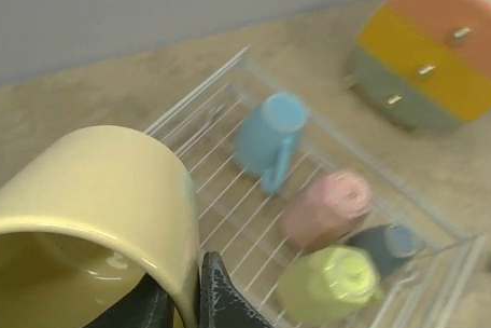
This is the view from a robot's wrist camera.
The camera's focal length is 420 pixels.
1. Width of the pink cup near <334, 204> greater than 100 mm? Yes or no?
no
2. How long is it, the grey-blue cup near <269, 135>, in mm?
119 mm
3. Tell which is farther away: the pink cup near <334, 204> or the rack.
the rack
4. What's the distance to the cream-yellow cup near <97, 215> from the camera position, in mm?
107 mm
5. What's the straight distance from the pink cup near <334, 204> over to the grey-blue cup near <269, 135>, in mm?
116 mm
